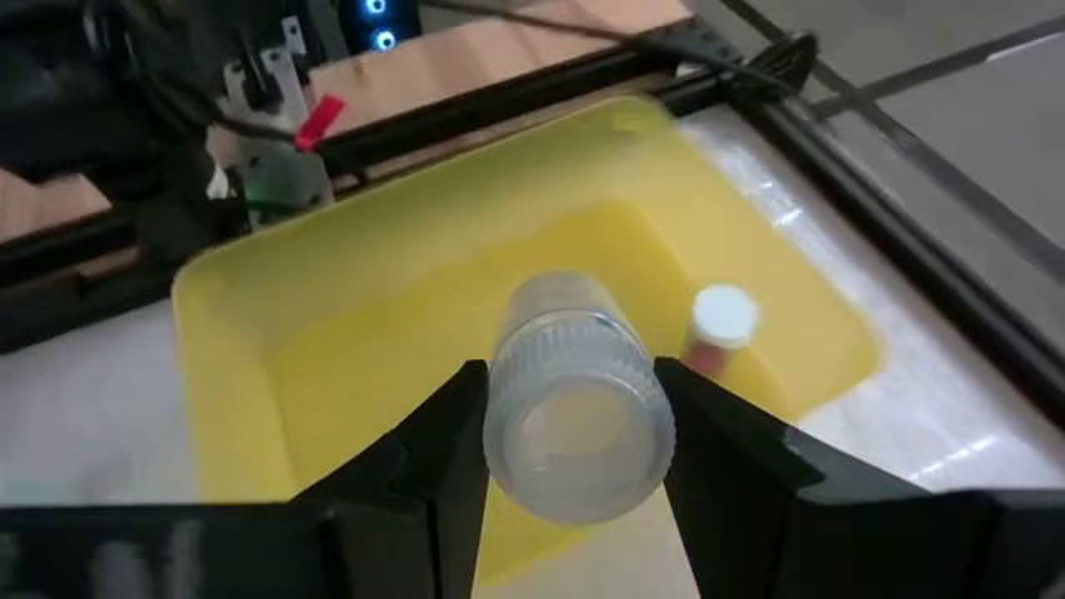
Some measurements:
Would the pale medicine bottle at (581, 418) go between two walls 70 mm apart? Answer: Yes
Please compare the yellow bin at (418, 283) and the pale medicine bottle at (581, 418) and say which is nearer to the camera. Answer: The pale medicine bottle
